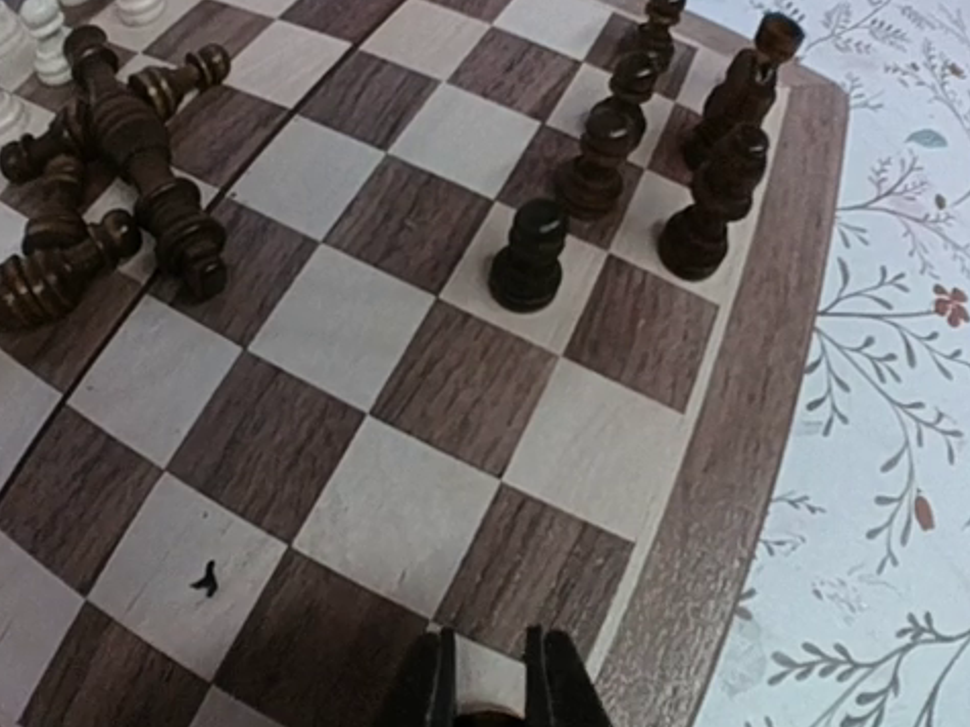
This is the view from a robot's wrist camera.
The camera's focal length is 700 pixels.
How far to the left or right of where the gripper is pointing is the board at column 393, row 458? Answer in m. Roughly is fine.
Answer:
left 0.02m
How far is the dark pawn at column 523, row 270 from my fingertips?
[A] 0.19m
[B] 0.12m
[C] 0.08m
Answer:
[C]
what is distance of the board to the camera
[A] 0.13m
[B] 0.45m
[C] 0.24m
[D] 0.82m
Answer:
[A]
